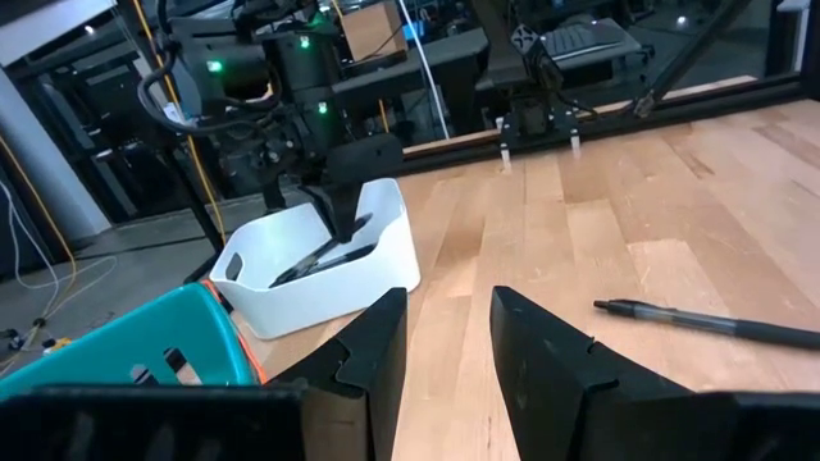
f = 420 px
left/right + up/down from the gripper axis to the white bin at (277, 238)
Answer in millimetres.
It's 176 millimetres to the left and 119 millimetres down.

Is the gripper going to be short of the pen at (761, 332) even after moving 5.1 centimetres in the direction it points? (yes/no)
yes

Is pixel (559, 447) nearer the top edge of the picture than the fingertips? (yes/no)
No.

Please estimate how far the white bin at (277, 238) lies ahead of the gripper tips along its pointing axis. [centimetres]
About 37.2 centimetres, forward only.

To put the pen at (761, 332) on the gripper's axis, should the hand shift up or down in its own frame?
For pointing at the pen at (761, 332), the required vertical shift in the end effector's frame is down.

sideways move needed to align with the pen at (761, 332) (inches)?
Approximately 8.2 inches to the right.

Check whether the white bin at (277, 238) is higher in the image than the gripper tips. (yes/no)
Yes.

